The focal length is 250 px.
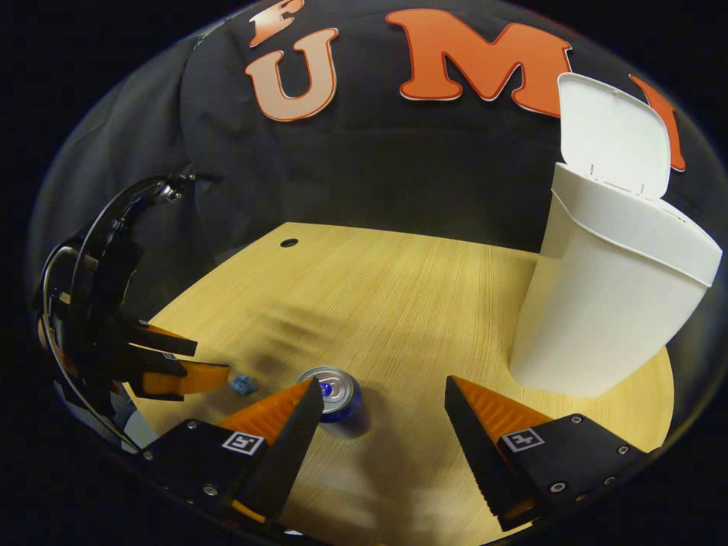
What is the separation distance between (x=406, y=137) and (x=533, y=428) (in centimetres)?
52.8

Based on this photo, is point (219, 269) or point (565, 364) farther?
point (219, 269)

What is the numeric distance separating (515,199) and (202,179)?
37.23 inches

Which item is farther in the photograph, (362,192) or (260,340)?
(362,192)

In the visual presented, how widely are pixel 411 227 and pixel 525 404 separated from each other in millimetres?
524

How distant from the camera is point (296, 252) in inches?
25.36

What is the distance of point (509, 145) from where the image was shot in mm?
331

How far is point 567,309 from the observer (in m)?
0.165

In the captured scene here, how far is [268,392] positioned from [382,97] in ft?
2.065

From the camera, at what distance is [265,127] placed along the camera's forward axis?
1.739ft

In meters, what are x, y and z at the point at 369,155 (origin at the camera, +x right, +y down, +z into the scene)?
(0.009, -0.302, 0.487)

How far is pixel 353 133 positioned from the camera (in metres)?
0.454

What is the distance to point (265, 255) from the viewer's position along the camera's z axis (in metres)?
0.664

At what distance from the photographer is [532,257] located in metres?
0.498

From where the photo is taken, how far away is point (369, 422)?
0.847ft

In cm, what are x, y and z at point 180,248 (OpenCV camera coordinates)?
(-71.7, -11.4, 73.8)

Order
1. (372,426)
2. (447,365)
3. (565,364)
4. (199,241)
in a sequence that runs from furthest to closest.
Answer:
1. (199,241)
2. (447,365)
3. (372,426)
4. (565,364)
